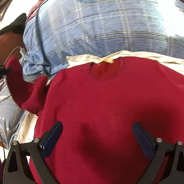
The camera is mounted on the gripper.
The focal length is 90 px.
Give me the range from the camera to the red sweater at (x=109, y=102). Use a full sentence.
=> Seen from the camera, the red sweater at (x=109, y=102) lies at a depth of 16 cm.
What's farther from the viewpoint: the spot at (x=105, y=127) or the spot at (x=58, y=132)? Use a full sentence.
=> Comparing the spot at (x=105, y=127) with the spot at (x=58, y=132), the object at greater depth is the spot at (x=105, y=127).
Camera distance of the spot at (x=55, y=163)? Use a full sentence.
=> The depth of the spot at (x=55, y=163) is 11 cm.
Which is nearer in depth, the spot at (x=97, y=54) or the spot at (x=50, y=47)? Use a full sentence.
=> Of the spot at (x=97, y=54) and the spot at (x=50, y=47), the shallower in depth is the spot at (x=97, y=54).
I'd like to know the distance between the spot at (x=55, y=163) and the red sweater at (x=109, y=102). Reply in plain English.
=> Straight-line distance, the spot at (x=55, y=163) to the red sweater at (x=109, y=102): 16 cm.
please estimate depth for the spot at (x=26, y=122)
Use a full sentence.
=> Seen from the camera, the spot at (x=26, y=122) lies at a depth of 23 cm.
What's the depth to the spot at (x=116, y=32)? Use a full sentence.
=> Looking through the camera, the spot at (x=116, y=32) is about 23 cm away.
